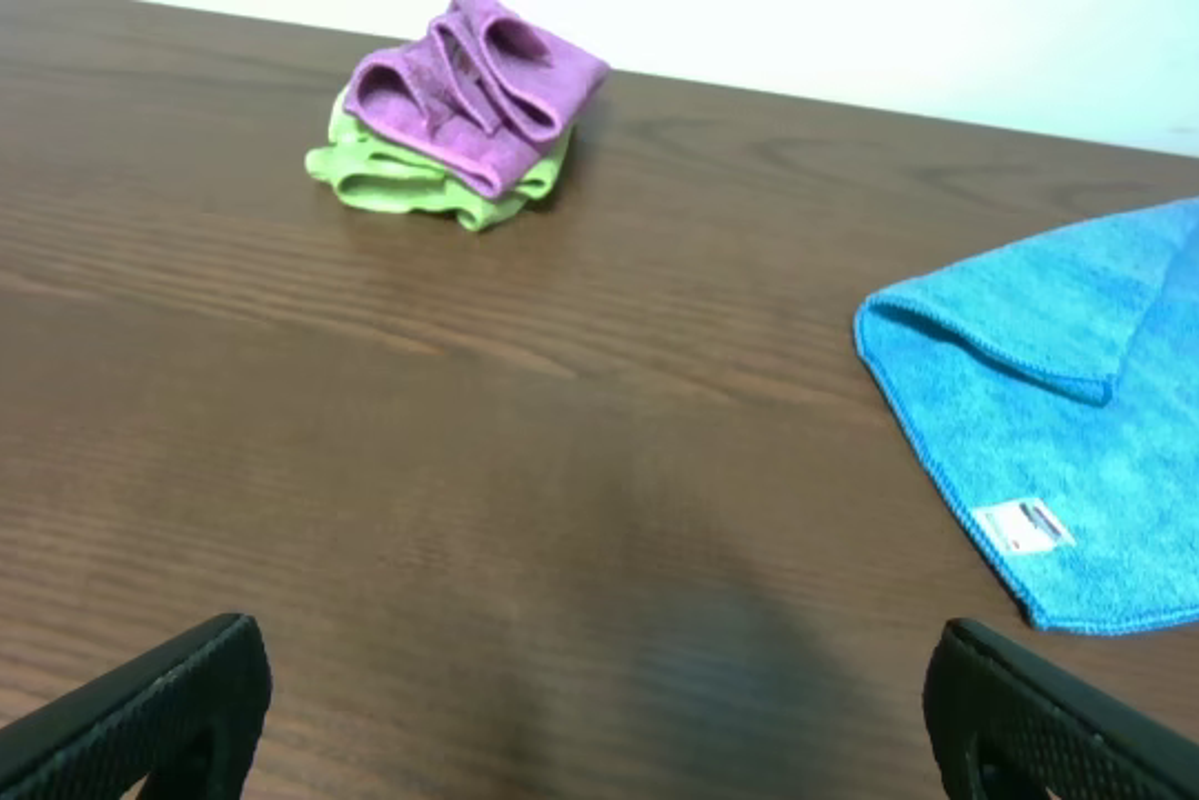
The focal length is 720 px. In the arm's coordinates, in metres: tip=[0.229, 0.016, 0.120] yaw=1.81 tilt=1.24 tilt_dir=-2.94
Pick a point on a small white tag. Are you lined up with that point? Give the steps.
Small white tag: at (1022, 530)
Where the gripper would land, going straight down: below the picture
Offset right in the picture ≈ 0.183 m
Offset up in the picture ≈ 0.119 m
Picture right, in the arm's axes = (cos(yaw), sin(yaw)) = (cos(1.81), sin(1.81)) = (-0.237, 0.972)
Picture up, in the arm's axes = (-sin(yaw), cos(yaw)) = (-0.972, -0.237)
Move = offset right · picture right + offset up · picture up = 0.183 · (-0.237, 0.972) + 0.119 · (-0.972, -0.237) = (-0.159, 0.150) m
Goal = tip + move = (0.229, 0.016) + (-0.159, 0.150) = (0.070, 0.166) m
Distance to move = √((-0.159)² + 0.150²) = 0.219 m
Lined up (within 0.02 m)? 0.219 ≥ 0.02, so no
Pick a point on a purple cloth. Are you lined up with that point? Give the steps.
Purple cloth: at (476, 92)
Where the gripper would land, going straight down: below the picture
Offset right in the picture ≈ -0.052 m
Offset up in the picture ≈ 0.323 m
Picture right, in the arm's axes = (cos(yaw), sin(yaw)) = (cos(1.81), sin(1.81)) = (-0.237, 0.972)
Picture up, in the arm's axes = (-sin(yaw), cos(yaw)) = (-0.972, -0.237)
Move = offset right · picture right + offset up · picture up = -0.052 · (-0.237, 0.972) + 0.323 · (-0.972, -0.237) = (-0.302, -0.127) m
Goal = tip + move = (0.229, 0.016) + (-0.302, -0.127) = (-0.073, -0.111) m
Distance to move = √((-0.302)² + (-0.127)²) = 0.328 m
Lined up (within 0.02 m)? 0.328 ≥ 0.02, so no
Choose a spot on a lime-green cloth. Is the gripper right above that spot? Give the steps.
Lime-green cloth: at (387, 178)
Where the gripper would land, going straight down: below the picture
Offset right in the picture ≈ -0.096 m
Offset up in the picture ≈ 0.303 m
Picture right, in the arm's axes = (cos(yaw), sin(yaw)) = (cos(1.81), sin(1.81)) = (-0.237, 0.972)
Picture up, in the arm's axes = (-sin(yaw), cos(yaw)) = (-0.972, -0.237)
Move = offset right · picture right + offset up · picture up = -0.096 · (-0.237, 0.972) + 0.303 · (-0.972, -0.237) = (-0.272, -0.165) m
Goal = tip + move = (0.229, 0.016) + (-0.272, -0.165) = (-0.043, -0.149) m
Distance to move = √((-0.272)² + (-0.165)²) = 0.318 m
Lined up (within 0.02 m)? 0.318 ≥ 0.02, so no
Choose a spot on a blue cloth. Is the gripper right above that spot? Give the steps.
Blue cloth: at (1082, 358)
Where the gripper would land, going straight down: below the picture
Offset right in the picture ≈ 0.244 m
Offset up in the picture ≈ 0.208 m
Picture right, in the arm's axes = (cos(yaw), sin(yaw)) = (cos(1.81), sin(1.81)) = (-0.237, 0.972)
Picture up, in the arm's axes = (-sin(yaw), cos(yaw)) = (-0.972, -0.237)
Move = offset right · picture right + offset up · picture up = 0.244 · (-0.237, 0.972) + 0.208 · (-0.972, -0.237) = (-0.260, 0.188) m
Goal = tip + move = (0.229, 0.016) + (-0.260, 0.188) = (-0.031, 0.204) m
Distance to move = √((-0.260)² + 0.188²) = 0.321 m
Lined up (within 0.02 m)? 0.321 ≥ 0.02, so no
